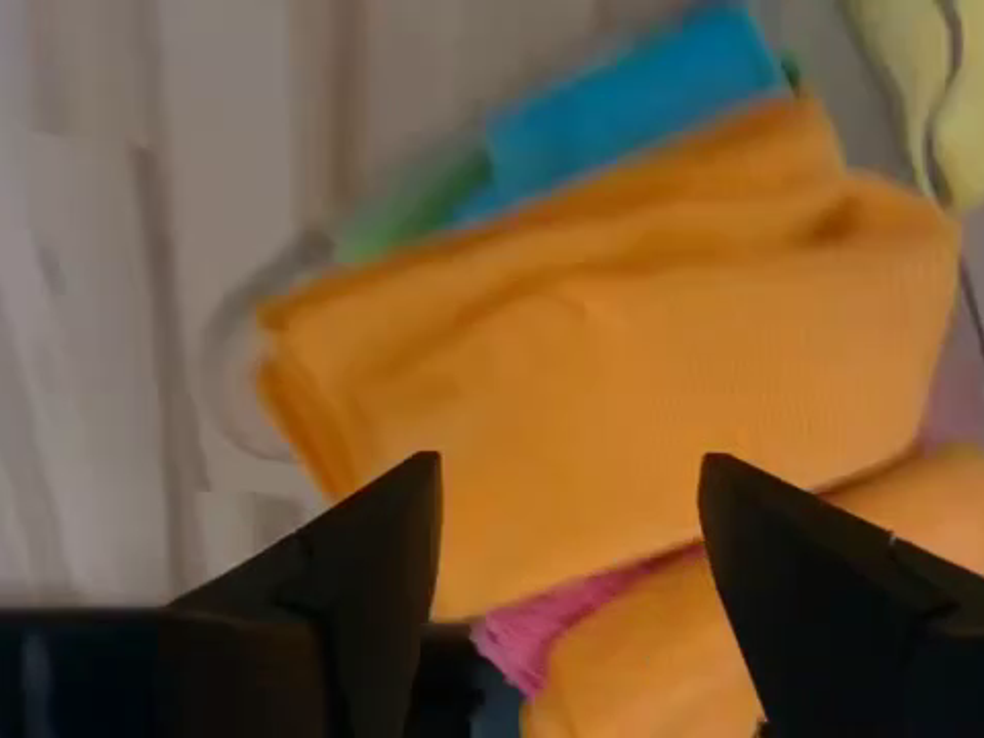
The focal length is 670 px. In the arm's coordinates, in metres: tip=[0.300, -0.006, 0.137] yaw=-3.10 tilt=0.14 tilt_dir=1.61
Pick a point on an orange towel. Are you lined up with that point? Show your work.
Orange towel: pixel (693, 310)
Where the gripper would land: (561, 303)
Error right in the image ~ 0.036 m
Error up in the image ~ -0.002 m
Image right, in the arm's axes = (cos(yaw), sin(yaw)) = (cos(-3.10), sin(-3.10)) = (-0.999, -0.042)
Image up, in the arm's axes = (-sin(yaw), cos(yaw)) = (0.042, -0.999)
Move = error right * image right + error up * image up = 0.036 * (-0.999, -0.042) + (-0.002) * (0.042, -0.999) = (-0.036, 0.000) m
Goal = tip + move = (0.300, -0.006) + (-0.036, 0.000) = (0.264, -0.006) m
Distance to move = sqrt((-0.036)**2 + 0.000**2) = 0.036 m
Lined up (within 0.02 m)? 0.036 >= 0.02, so no
